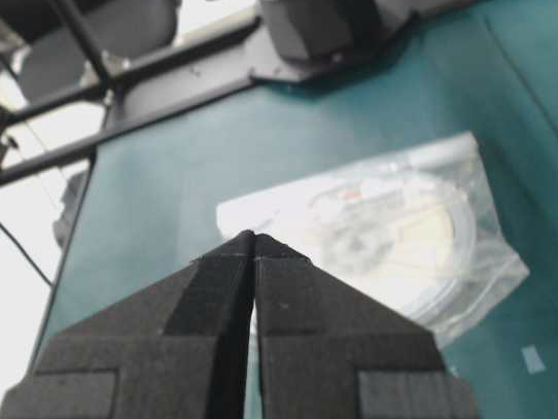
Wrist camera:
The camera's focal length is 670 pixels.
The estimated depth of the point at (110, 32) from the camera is 165.5 centimetres.
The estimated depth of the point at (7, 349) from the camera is 56.3 centimetres.
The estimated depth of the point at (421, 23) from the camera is 70.9 centimetres.
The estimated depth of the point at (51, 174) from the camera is 76.9 centimetres.
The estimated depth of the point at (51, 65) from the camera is 167.5 centimetres.
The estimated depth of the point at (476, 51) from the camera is 63.4 centimetres.
